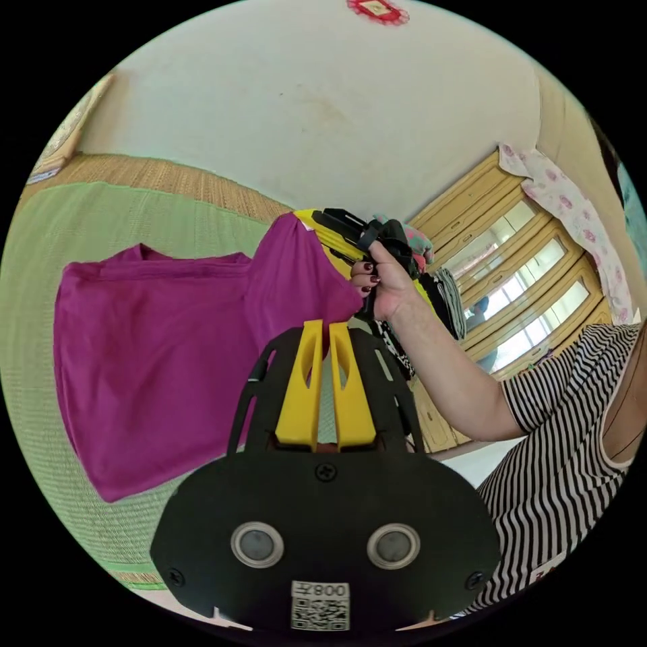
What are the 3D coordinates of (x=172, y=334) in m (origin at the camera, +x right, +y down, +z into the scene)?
(-0.232, 0.007, 0.227)

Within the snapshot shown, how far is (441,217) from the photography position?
122.0 centimetres

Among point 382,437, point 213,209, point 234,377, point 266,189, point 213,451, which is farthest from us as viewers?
point 266,189

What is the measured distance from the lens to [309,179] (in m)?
0.790

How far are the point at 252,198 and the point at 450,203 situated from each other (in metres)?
1.499

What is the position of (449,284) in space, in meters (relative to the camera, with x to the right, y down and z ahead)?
(0.661, -0.248, 0.893)

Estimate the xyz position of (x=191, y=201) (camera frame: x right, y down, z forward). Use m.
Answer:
(-0.393, -0.369, 0.384)

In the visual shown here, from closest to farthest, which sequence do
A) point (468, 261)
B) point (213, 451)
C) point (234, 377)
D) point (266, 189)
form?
point (213, 451)
point (234, 377)
point (266, 189)
point (468, 261)

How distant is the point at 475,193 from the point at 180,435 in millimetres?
2040

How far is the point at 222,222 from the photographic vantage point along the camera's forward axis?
1.444 ft

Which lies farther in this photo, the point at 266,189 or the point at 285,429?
the point at 266,189

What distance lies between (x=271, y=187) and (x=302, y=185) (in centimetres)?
16.6

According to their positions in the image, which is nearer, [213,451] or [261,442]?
[261,442]

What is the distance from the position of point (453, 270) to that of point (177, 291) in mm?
1685

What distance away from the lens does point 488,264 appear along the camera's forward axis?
42.33 inches

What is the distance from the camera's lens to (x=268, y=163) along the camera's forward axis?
0.625 meters

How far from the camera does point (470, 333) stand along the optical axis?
1.456 meters

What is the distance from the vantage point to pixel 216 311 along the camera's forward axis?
0.992ft

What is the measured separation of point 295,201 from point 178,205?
2.202ft

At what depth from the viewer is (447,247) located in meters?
1.222

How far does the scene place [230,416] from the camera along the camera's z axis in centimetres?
23.0

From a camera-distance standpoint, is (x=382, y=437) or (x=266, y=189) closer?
(x=382, y=437)

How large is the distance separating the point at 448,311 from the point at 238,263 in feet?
3.284
